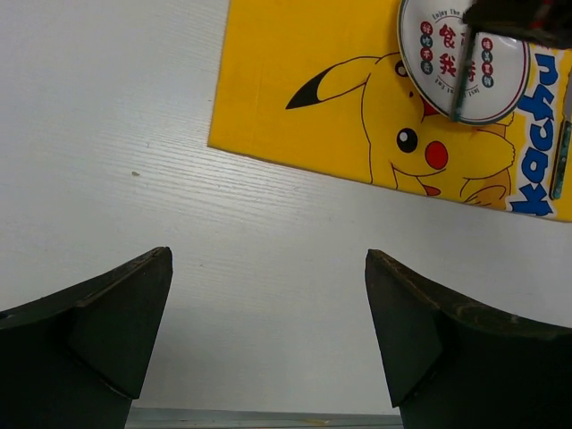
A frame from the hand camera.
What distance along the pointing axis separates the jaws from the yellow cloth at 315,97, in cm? About 25.8 cm
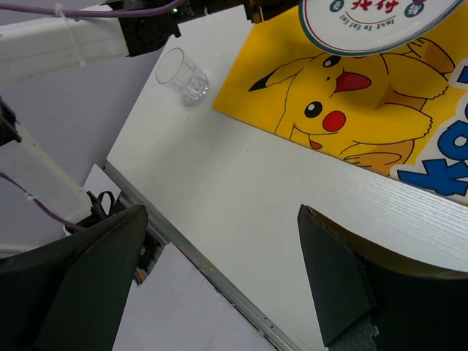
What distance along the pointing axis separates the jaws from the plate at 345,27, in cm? About 28.0 cm
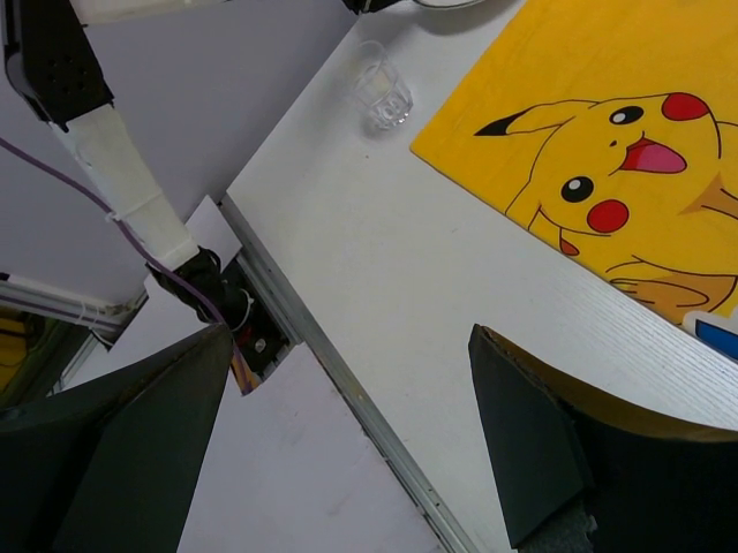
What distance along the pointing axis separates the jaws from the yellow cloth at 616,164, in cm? About 28.5 cm
